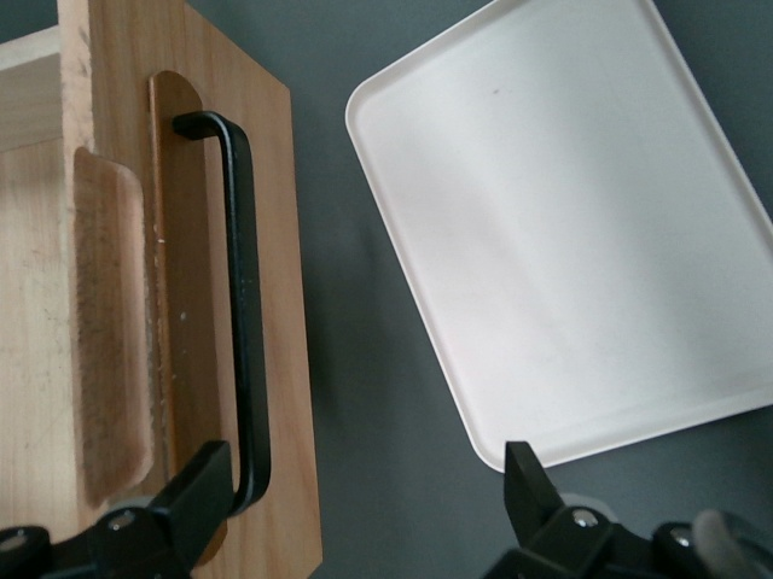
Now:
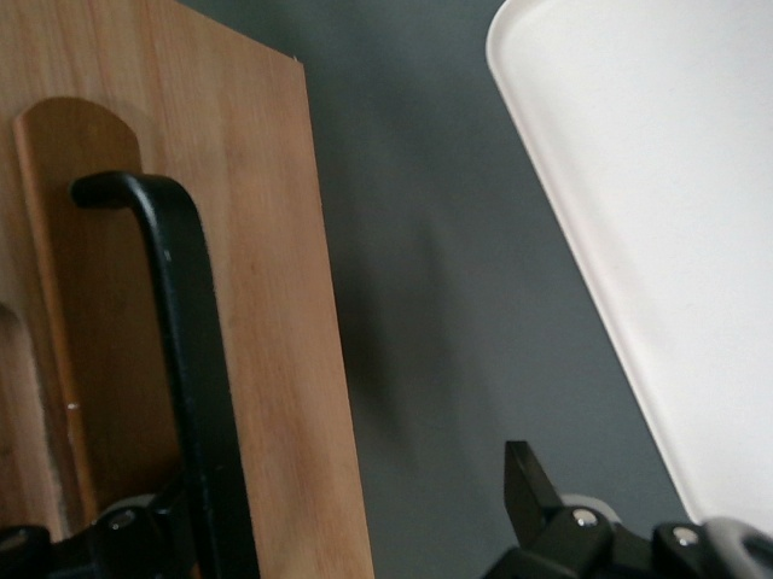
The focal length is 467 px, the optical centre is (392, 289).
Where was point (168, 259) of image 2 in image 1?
moved
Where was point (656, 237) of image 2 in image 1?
[452, 248]
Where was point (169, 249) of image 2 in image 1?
moved
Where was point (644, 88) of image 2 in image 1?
[443, 150]
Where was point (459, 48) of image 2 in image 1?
[328, 115]
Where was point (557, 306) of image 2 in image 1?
[389, 300]
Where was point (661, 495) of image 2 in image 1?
[459, 439]
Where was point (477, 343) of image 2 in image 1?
[334, 330]
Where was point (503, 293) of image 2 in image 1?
[352, 291]
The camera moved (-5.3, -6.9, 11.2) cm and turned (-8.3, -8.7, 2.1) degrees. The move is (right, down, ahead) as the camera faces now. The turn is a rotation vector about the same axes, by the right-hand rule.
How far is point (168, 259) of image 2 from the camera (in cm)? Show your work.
In image 1: it moved, so can't triangulate
Depth ~ 10.0 cm
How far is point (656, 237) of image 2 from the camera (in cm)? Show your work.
In image 1: (452, 248)
Lens distortion: small
With the camera's turn undone = (452, 248) rotated by (8.3, 8.7, -2.1) degrees = (526, 172)
Parallax in x = 526 - 656 = -130 px
Pixels from centre = 526 - 392 = 134 px
Depth = (focal length * move right - pixels from centre * move ahead) / parallax = (467 * (-5.3) - 134 * 11.2) / (-130) = (-2475.1 - 1500.8) / (-130) = -3975.9 / (-130) = 30.6 cm
